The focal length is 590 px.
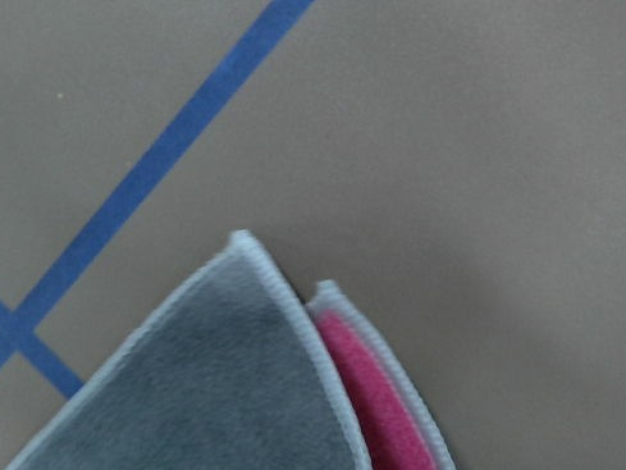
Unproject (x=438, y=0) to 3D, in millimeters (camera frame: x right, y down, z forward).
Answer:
(38, -71, 177)

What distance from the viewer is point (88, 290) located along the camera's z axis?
211 millimetres

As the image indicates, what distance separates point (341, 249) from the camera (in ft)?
0.63

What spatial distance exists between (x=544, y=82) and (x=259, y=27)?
89 millimetres

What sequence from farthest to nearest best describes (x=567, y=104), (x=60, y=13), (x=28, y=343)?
(x=28, y=343) → (x=60, y=13) → (x=567, y=104)

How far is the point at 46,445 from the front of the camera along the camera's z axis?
8.56 inches

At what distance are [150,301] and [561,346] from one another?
0.451 ft

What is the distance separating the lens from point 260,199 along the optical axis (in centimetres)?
19.6

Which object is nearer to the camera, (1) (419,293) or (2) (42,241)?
(1) (419,293)

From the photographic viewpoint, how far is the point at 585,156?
17.6cm

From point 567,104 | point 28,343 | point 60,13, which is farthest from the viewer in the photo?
point 28,343

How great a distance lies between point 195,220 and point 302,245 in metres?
0.04

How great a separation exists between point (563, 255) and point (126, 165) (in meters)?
0.15

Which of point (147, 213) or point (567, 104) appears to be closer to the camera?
point (567, 104)

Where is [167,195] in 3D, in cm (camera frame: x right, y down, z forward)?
(-5.0, -1.3, 20.1)

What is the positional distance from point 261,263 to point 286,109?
2.00 inches

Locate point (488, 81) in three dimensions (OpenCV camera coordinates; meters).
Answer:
(0.053, -0.047, 0.178)

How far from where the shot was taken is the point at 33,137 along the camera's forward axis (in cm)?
20.6

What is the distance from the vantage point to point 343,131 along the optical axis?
0.616 feet

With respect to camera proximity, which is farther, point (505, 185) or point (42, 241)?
point (42, 241)

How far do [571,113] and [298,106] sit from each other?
0.272 feet

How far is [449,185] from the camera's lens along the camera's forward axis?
0.18 m

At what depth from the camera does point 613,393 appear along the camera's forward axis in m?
0.18
